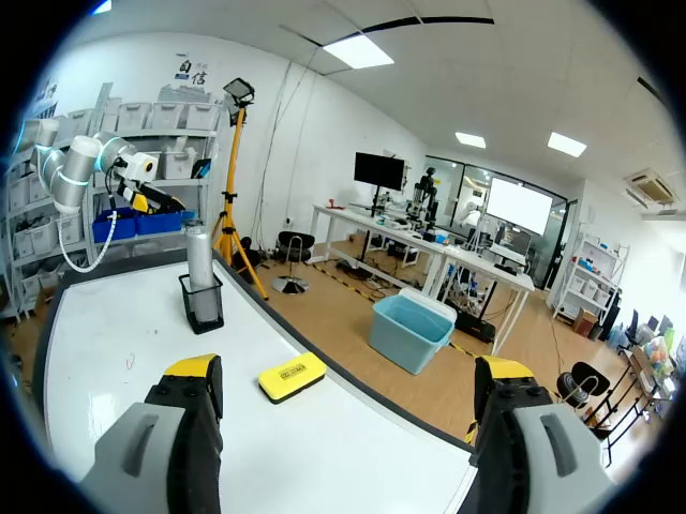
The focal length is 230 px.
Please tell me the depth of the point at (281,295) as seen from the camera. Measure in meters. 2.02 metres
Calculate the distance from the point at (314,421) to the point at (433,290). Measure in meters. 2.00 metres
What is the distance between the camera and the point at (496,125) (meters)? 2.51 metres
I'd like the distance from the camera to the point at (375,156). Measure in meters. 2.31 metres
